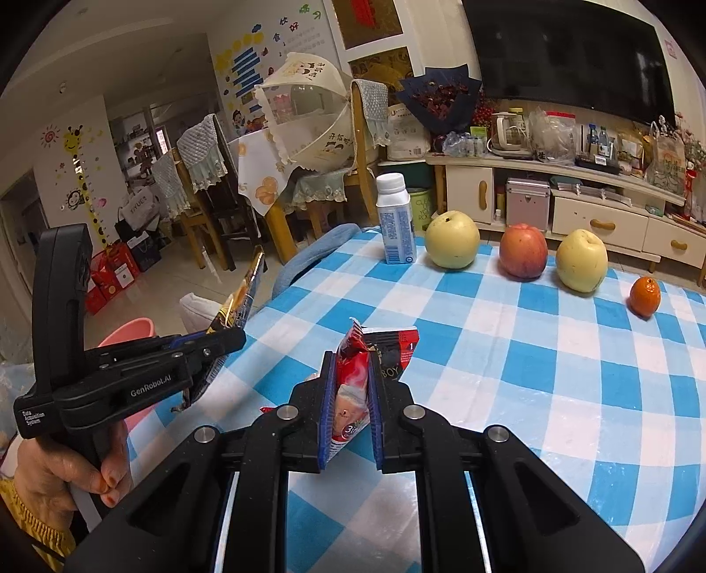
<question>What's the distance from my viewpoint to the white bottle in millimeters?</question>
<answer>379 millimeters</answer>
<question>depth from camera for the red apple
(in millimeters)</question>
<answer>298 millimeters</answer>
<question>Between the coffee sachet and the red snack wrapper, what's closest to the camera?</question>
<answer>The red snack wrapper</answer>
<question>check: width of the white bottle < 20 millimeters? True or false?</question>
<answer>False</answer>
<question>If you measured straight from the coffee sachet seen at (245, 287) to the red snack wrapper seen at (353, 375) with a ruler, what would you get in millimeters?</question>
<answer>130 millimeters</answer>
